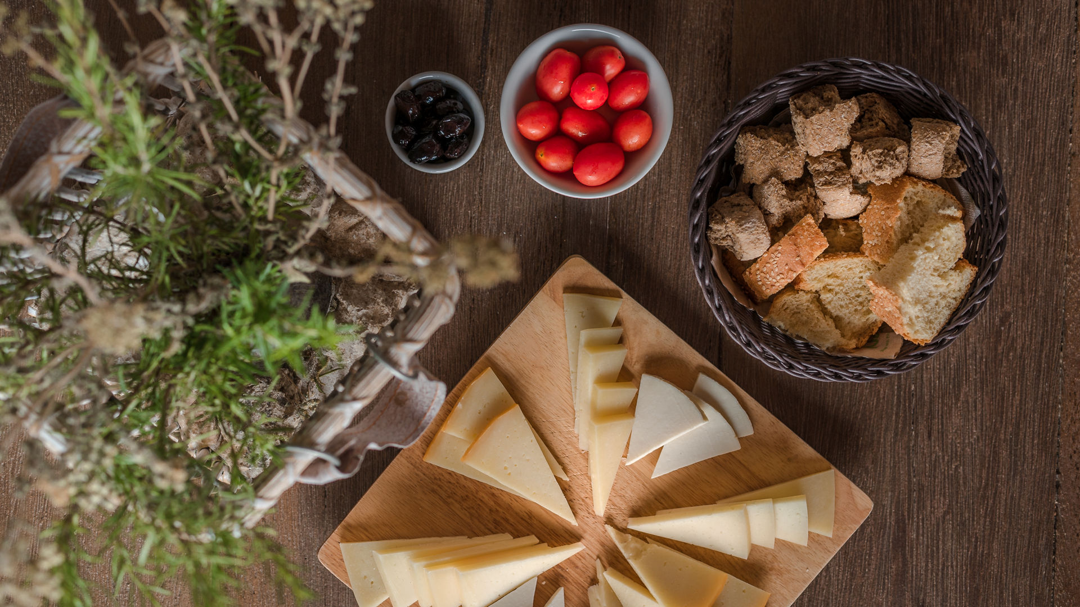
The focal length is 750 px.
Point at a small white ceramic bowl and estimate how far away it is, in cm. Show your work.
Location: (527, 93)
Endpoints: (503, 86), (670, 127)
Apparent span = sqrt((670 - 503)^2 + (127 - 86)^2) = 172 px
Physical span: about 11.7 cm
Depth = focal length * physical span / apparent span = 750 * 11.7 / 172 = 51.0 cm
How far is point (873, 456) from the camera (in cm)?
57.8
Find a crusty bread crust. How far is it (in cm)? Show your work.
Location: (785, 259)
Endpoints: (751, 291), (818, 228)
Apparent span = sqrt((818 - 751)^2 + (291 - 228)^2) = 92 px
Physical span: about 6.2 cm
Depth = focal length * physical span / apparent span = 750 * 6.2 / 92 = 50.5 cm
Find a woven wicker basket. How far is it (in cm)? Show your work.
Location: (907, 106)
Endpoints: (748, 352), (940, 90)
Apparent span = sqrt((940 - 748)^2 + (352 - 90)^2) = 325 px
Physical span: about 21.8 cm
Depth = focal length * physical span / apparent span = 750 * 21.8 / 325 = 50.3 cm
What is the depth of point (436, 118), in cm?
51.2
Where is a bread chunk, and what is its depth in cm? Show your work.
Location: (923, 281)
Endpoints: (896, 331), (957, 220)
Apparent span = sqrt((957 - 896)^2 + (331 - 220)^2) = 127 px
Physical span: about 8.4 cm
Depth = focal length * physical span / apparent span = 750 * 8.4 / 127 = 49.6 cm
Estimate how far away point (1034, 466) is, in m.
0.579
